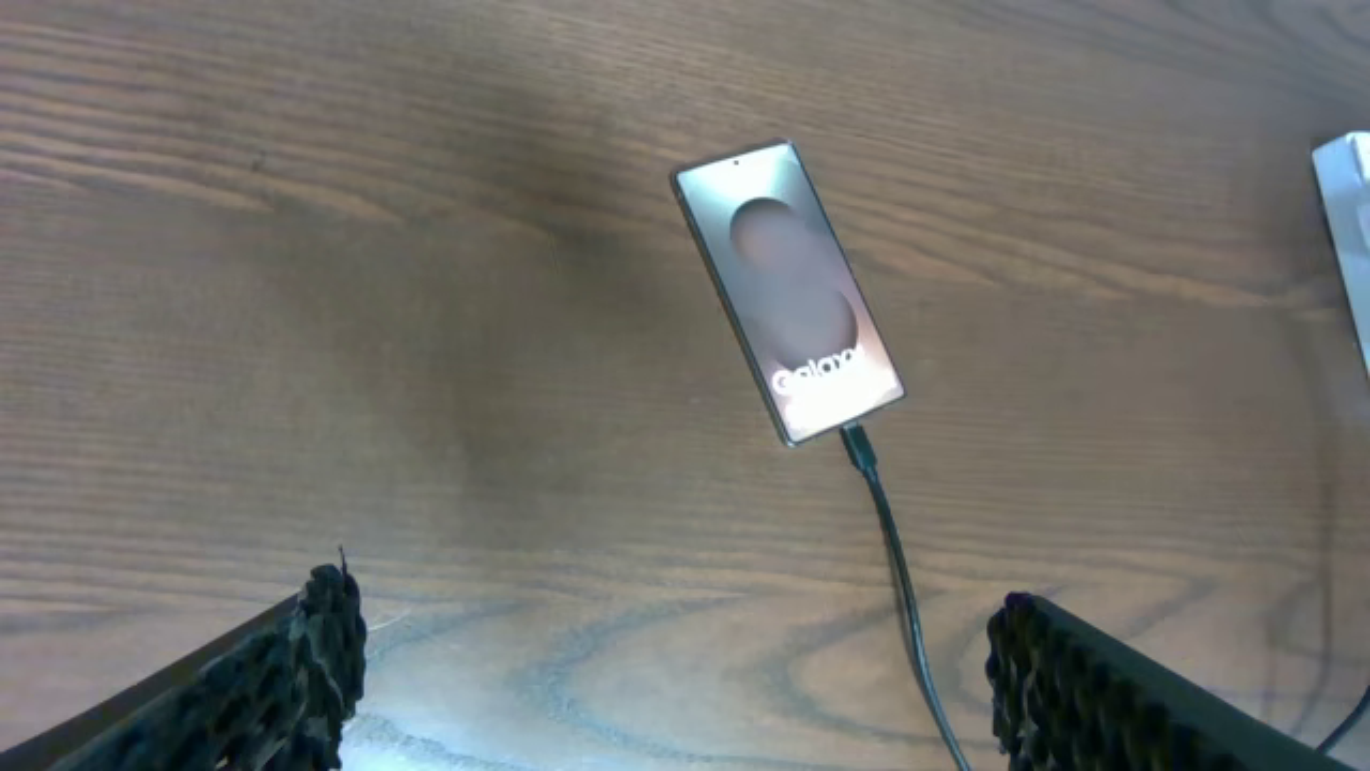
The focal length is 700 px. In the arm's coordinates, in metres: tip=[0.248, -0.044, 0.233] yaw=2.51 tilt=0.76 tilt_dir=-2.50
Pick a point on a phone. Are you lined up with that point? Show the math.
Phone: at (825, 373)
Spot straight below the gripper: (548, 592)
Error right in the image ≈ 0.139 m
Error up in the image ≈ 0.113 m
Image right, in the arm's axes = (cos(yaw), sin(yaw)) = (cos(2.51), sin(2.51)) = (-0.807, 0.590)
Image up, in the arm's axes = (-sin(yaw), cos(yaw)) = (-0.590, -0.807)
Move = error right × image right + error up × image up = 0.139 × (-0.807, 0.590) + 0.113 × (-0.590, -0.807) = (-0.179, -0.009) m
New position = tip + move = (0.248, -0.044) + (-0.179, -0.009) = (0.069, -0.053) m
Length of the move = √((-0.179)² + (-0.009)²) = 0.179 m
Lined up (within 0.02 m)? 0.179 ≥ 0.02, so no
